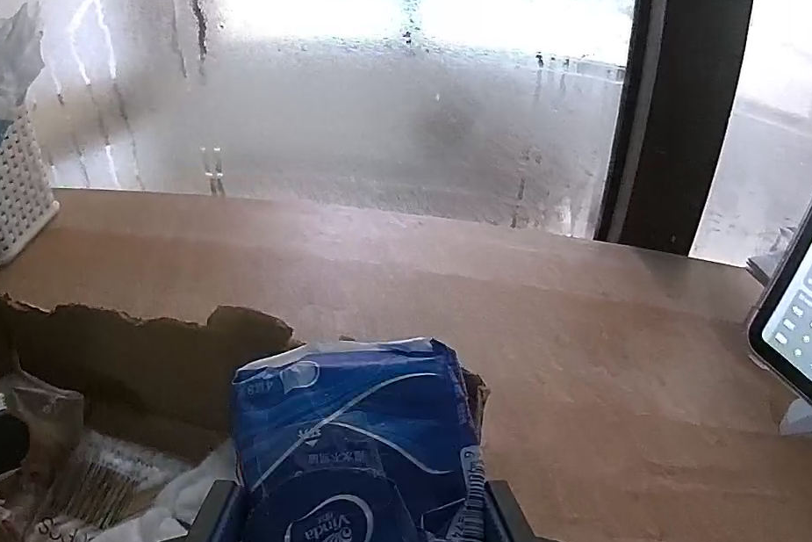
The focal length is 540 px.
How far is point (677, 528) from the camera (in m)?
0.209
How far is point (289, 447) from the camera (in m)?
0.117
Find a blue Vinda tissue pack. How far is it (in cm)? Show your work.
Position in the image: (355, 438)
Endpoints: (250, 496), (484, 490)
Span in pixels = √((484 − 250)² + (496 − 490)²) = 234 px
Real span ≈ 4.9 cm
Distance from the camera = focal length × real span / span in pixels = 540 × 4.9 / 234 = 11.3 cm
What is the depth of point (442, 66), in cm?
37.1
